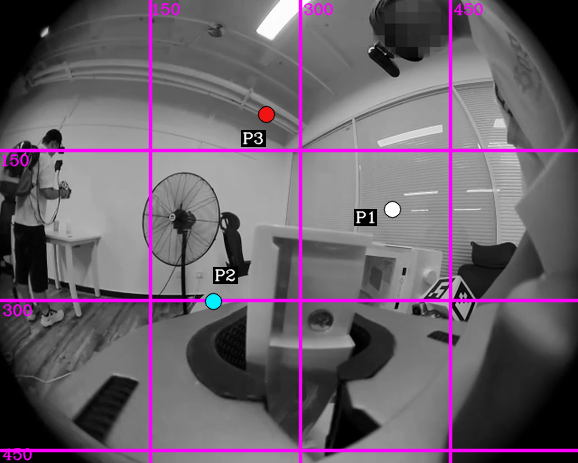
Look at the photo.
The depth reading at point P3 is 5.3 ft.
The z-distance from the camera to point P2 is 1.3 ft.
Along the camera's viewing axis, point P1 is 3.1 ft out.
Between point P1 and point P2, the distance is 4.2 ft.
